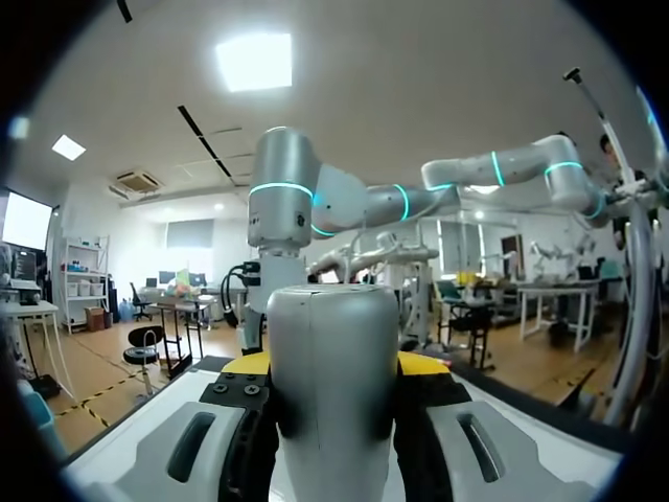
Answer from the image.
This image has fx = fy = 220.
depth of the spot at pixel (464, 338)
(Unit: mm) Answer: 2566
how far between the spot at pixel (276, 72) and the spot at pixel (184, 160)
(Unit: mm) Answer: 2023
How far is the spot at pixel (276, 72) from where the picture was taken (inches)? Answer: 50.1
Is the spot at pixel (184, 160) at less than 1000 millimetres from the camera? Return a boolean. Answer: False
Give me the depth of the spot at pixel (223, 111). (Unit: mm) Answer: 1666
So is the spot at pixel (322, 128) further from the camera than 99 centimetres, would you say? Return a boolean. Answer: True
